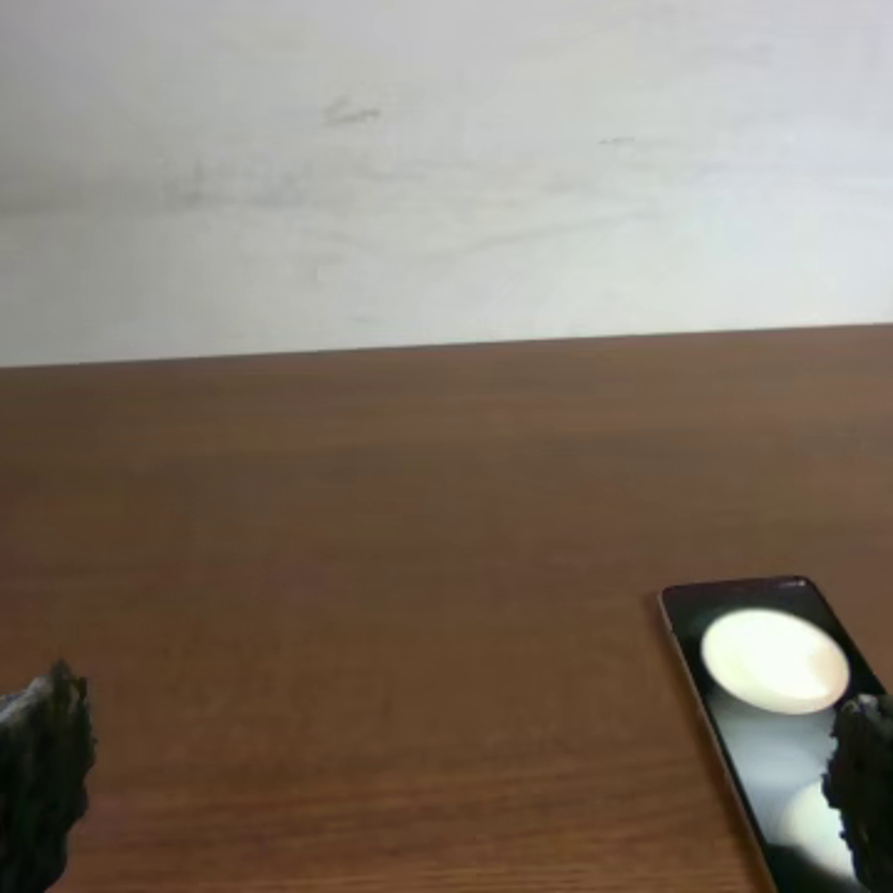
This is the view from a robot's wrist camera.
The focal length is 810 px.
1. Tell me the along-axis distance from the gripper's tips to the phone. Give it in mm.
179
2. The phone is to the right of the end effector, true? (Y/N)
Y
